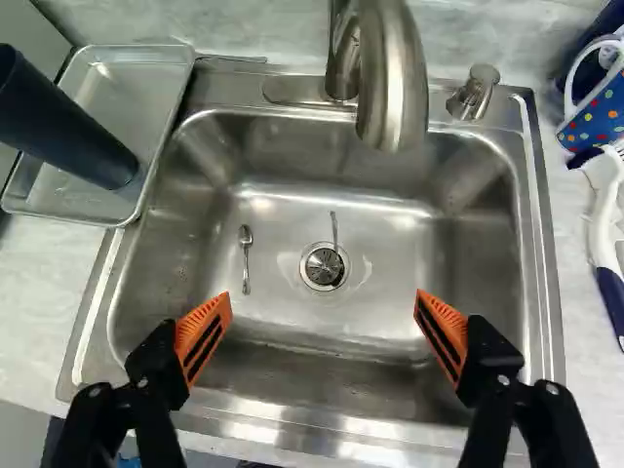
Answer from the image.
[INFO] farther from lens, the spoon at (x=245, y=259) or the dark cup at (x=65, y=122): the spoon
[INFO] the spot at pixel (x=329, y=259) → the metal tray at (x=161, y=89) length: 44 cm
[INFO] camera distance the spot at pixel (x=137, y=14) minus the faucet at (x=393, y=78): 21 cm
[INFO] depth to the drain at (x=324, y=266): 54 cm
[INFO] estimated 3D distance, the dark cup at (x=65, y=122) to the spoon at (x=245, y=259): 35 cm
